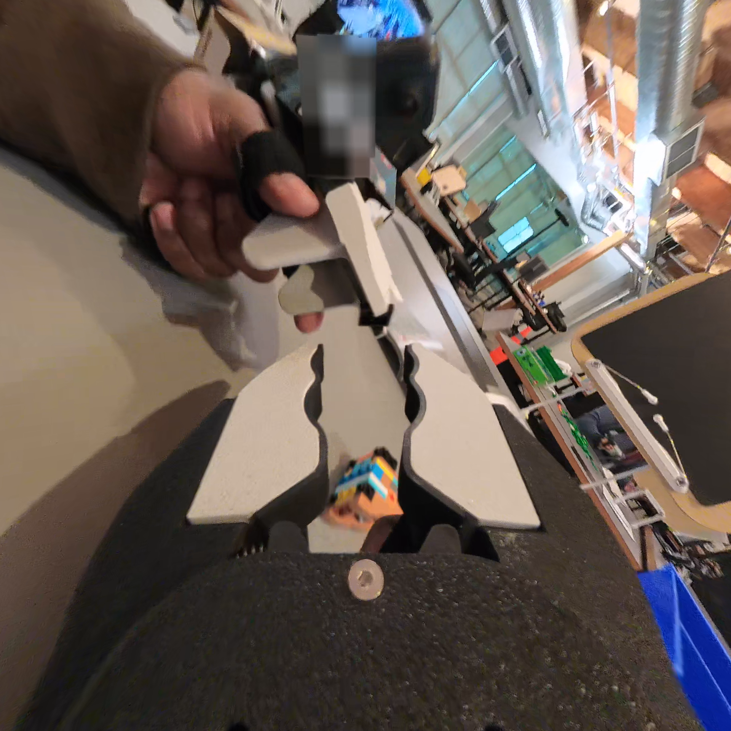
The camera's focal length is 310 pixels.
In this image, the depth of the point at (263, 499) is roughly 2.6 inches.
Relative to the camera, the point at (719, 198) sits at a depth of 151.5 inches.
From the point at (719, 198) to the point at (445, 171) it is 151.2 inches.
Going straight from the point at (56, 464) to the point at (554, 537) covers 6.4 inches.
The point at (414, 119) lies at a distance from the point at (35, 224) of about 8.6 inches.
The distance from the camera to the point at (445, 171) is 112.6 inches.
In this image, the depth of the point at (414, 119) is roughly 7.8 inches.
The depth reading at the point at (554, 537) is 2.4 inches.
